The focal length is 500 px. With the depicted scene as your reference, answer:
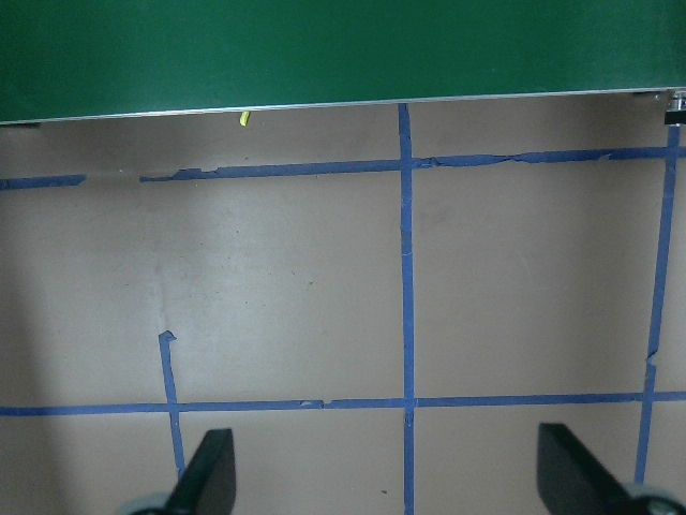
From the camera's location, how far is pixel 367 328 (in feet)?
1.621

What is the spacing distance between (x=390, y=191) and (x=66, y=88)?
11.00 inches

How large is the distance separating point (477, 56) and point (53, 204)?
1.343 ft

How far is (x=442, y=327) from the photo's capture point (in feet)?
1.610

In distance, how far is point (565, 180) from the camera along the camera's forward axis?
1.495 ft

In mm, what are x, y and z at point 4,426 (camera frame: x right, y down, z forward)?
(-372, 184, 534)

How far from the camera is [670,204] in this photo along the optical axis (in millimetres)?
457

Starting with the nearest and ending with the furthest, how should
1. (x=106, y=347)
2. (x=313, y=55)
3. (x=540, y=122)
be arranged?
(x=313, y=55), (x=540, y=122), (x=106, y=347)

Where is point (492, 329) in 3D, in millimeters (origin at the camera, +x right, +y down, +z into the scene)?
(143, 72, 489)

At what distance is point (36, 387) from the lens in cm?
52.3

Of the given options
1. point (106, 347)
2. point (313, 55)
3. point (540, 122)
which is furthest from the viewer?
point (106, 347)

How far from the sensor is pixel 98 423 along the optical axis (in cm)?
52.9

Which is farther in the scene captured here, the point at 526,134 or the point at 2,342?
the point at 2,342

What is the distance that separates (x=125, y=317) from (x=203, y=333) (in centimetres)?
8.0

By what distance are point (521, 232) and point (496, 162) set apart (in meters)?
0.070

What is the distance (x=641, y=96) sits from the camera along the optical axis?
437 mm

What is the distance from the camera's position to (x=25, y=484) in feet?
1.803

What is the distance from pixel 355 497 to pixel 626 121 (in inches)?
18.13

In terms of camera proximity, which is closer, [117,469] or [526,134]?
[526,134]

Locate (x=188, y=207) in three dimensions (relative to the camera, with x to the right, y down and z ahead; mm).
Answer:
(-152, -47, 475)

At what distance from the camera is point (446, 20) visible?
0.367 metres

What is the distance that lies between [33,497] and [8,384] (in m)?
0.138
